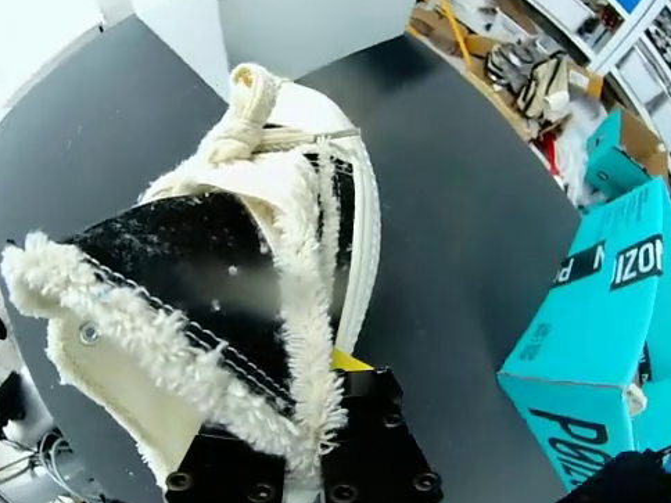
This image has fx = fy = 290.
Prompt: What's the depth to the surface at 515,226?
(A) 52.6 centimetres
(B) 29.0 centimetres
Response: (B) 29.0 centimetres

Prompt: What depth does the camera see the surface at 373,22 at?
(A) 28.4 centimetres
(B) 60.7 centimetres
Response: (A) 28.4 centimetres

Prompt: distance from camera to the surface at 533,327?
(A) 15.3 centimetres
(B) 9.3 centimetres
(C) 25.2 centimetres
Response: (C) 25.2 centimetres

Prompt: What's the depth of the surface at 153,168 in this frame?
(A) 40.9 centimetres
(B) 24.6 centimetres
(C) 113.2 centimetres
(D) 68.0 centimetres
Response: (B) 24.6 centimetres

